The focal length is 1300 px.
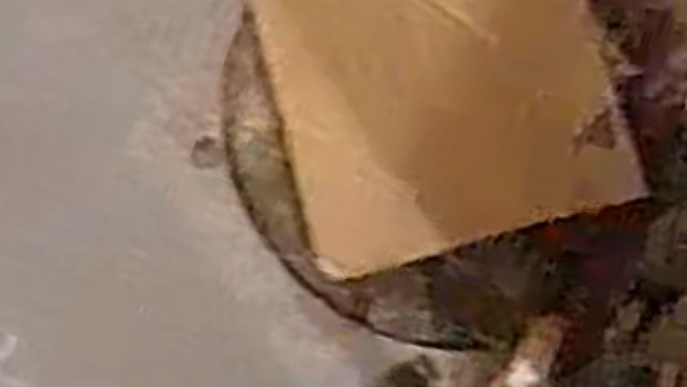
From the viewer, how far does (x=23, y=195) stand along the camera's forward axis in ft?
1.690

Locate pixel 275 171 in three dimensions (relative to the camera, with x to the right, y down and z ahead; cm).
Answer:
(-2.7, -0.9, 51.8)

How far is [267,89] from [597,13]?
13.9 cm

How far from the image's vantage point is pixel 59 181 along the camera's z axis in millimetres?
515

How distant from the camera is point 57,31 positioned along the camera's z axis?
52.3 centimetres

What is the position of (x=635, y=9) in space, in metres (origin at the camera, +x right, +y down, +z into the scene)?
(0.121, -0.076, 0.534)

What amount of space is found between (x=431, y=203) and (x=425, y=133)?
2.9 centimetres

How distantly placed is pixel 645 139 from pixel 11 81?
0.836ft

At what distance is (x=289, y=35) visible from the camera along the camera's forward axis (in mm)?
528

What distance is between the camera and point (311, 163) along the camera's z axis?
20.44 inches

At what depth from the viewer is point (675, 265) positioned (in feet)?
1.666

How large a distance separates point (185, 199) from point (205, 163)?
16mm

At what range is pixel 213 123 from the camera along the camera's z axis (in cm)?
51.9

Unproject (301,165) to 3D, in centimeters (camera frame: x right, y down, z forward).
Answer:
(-1.7, -1.1, 51.9)

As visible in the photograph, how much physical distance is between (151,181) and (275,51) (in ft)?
0.238

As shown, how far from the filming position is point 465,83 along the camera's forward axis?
0.527m

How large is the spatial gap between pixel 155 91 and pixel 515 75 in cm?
14.5

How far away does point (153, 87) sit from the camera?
521mm
